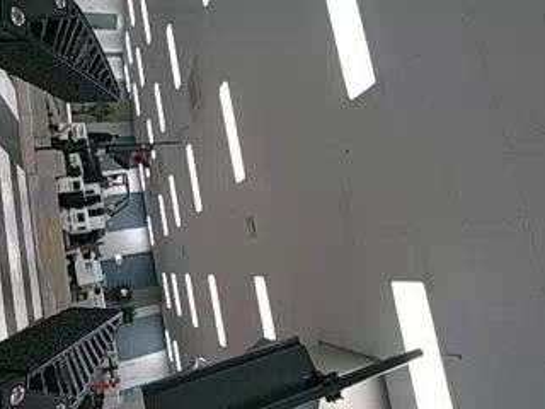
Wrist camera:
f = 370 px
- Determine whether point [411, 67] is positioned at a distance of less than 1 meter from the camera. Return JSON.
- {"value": false}
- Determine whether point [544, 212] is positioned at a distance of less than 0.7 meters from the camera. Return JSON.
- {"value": false}
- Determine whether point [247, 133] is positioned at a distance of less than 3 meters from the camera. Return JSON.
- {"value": false}
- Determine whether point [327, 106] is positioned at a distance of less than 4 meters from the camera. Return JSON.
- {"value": true}
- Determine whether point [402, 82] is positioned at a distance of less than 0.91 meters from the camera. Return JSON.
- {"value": false}
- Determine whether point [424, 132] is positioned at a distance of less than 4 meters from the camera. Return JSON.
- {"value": true}
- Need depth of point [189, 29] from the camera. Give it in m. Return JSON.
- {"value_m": 5.8}
